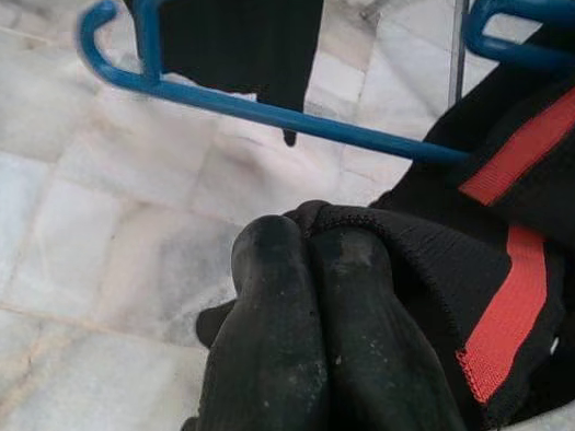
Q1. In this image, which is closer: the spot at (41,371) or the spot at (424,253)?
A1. The spot at (424,253).

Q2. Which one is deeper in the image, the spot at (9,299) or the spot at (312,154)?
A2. The spot at (312,154).

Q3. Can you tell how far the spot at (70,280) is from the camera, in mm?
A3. 723 millimeters.

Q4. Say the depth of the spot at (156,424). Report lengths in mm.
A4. 649 millimeters.

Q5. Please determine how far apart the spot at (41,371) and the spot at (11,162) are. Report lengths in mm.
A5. 396 millimeters.

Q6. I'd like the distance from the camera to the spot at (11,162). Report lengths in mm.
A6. 801 millimeters.

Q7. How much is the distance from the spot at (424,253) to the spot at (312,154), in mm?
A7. 850 millimeters.

